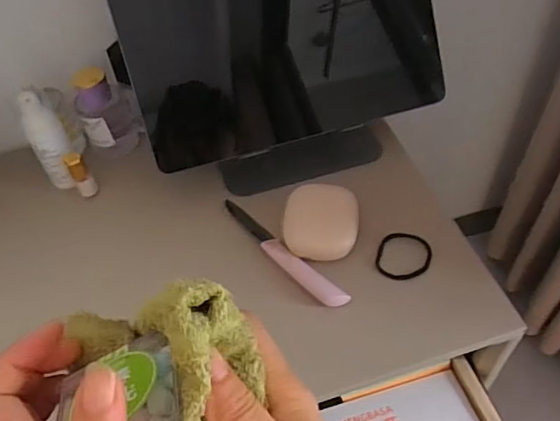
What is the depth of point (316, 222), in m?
0.454
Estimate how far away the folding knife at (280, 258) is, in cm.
47.0
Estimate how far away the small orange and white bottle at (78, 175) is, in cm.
51.7
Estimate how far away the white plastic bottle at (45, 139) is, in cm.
50.4
